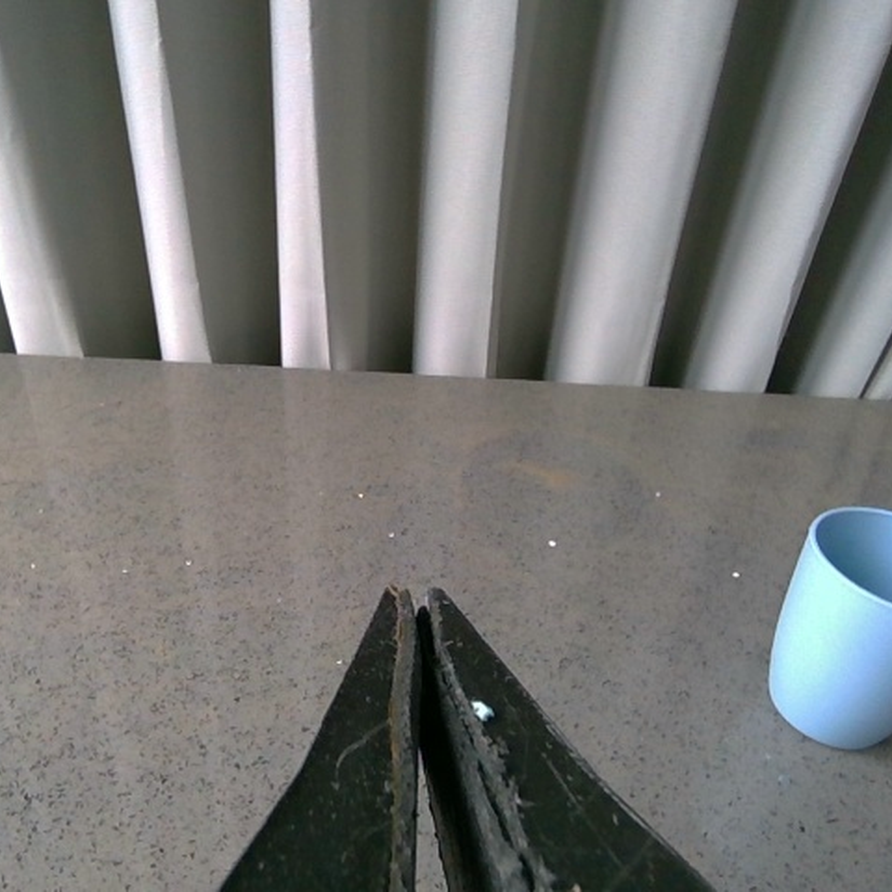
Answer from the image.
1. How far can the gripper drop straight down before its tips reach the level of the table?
24.4 centimeters
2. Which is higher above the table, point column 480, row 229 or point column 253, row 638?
point column 480, row 229
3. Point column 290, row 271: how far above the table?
10.3 centimeters
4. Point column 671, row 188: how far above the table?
19.0 centimeters
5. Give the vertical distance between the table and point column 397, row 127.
22.6 centimeters
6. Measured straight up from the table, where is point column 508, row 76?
26.8 centimeters
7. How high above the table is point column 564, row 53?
28.3 centimeters
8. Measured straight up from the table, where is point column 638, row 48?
28.8 centimeters
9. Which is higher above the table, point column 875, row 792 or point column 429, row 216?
point column 429, row 216
